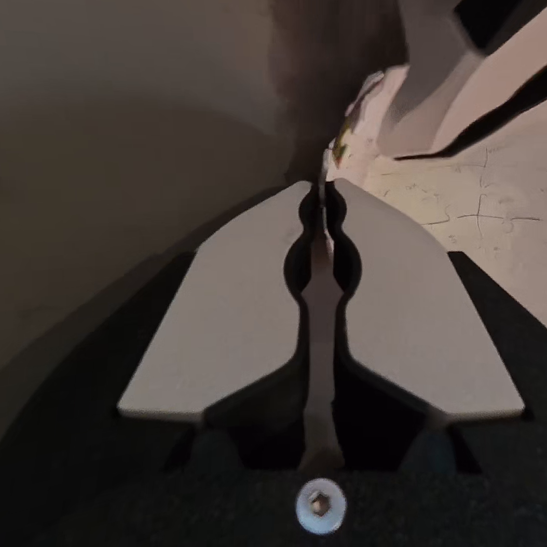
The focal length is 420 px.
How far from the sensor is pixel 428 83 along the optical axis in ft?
0.323

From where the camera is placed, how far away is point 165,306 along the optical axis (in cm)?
8.6

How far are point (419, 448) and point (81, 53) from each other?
0.091 metres

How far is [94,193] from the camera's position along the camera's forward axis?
0.095 meters

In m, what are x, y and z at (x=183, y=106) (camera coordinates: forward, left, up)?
(0.102, 0.022, 0.042)

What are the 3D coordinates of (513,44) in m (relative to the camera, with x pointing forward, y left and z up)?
(0.079, -0.052, 0.050)

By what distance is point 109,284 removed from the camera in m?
0.107

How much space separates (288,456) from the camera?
21.3cm

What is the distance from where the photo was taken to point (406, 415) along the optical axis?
67mm

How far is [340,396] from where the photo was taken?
8.0 cm

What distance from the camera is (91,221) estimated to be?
9.7cm

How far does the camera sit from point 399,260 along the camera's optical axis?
0.090m

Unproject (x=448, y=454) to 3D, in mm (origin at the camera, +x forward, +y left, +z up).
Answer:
(59, -24, -24)
